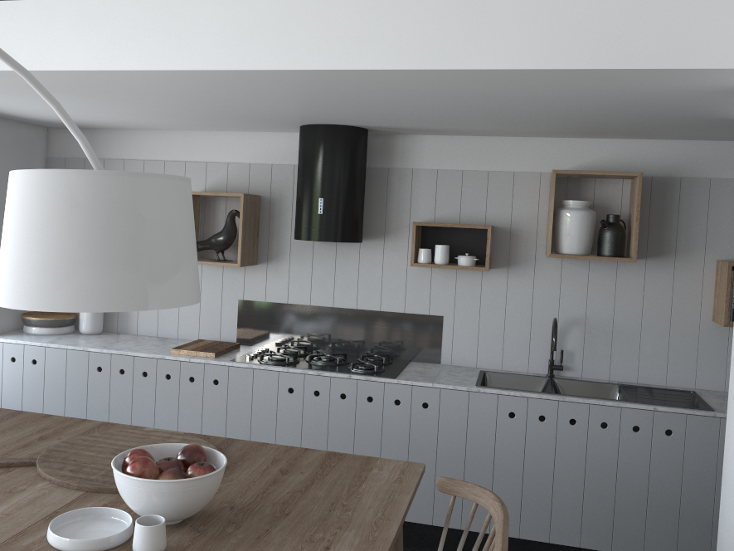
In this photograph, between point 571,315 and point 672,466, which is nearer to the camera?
point 672,466

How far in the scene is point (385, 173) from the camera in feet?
14.9

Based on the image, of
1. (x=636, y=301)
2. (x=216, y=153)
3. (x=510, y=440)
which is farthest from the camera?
(x=216, y=153)

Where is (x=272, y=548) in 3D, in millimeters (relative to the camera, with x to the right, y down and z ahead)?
(-244, 705, 1915)

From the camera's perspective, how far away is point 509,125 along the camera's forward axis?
3.92m

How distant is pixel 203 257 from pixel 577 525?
2765 mm

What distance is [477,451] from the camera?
3962mm

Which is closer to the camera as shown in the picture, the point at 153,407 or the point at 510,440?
the point at 510,440

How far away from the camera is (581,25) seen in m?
2.46

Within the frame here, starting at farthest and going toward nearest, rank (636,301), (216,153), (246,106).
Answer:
1. (216,153)
2. (636,301)
3. (246,106)

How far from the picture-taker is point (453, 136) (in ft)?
14.6

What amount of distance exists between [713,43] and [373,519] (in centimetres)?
183

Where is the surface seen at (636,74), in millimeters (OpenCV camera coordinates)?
(916, -686, 2516)

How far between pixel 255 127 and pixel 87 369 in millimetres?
1803

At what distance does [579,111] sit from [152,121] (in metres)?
2.53

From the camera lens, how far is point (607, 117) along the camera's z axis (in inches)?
137

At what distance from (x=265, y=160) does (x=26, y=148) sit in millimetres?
1650

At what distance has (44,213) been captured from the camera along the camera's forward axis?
146 centimetres

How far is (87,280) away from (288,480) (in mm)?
1199

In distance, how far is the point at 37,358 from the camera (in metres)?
4.50

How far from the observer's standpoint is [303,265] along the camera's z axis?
185 inches

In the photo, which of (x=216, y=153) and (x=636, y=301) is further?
(x=216, y=153)

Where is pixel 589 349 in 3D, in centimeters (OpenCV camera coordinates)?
(130, 43, 436)
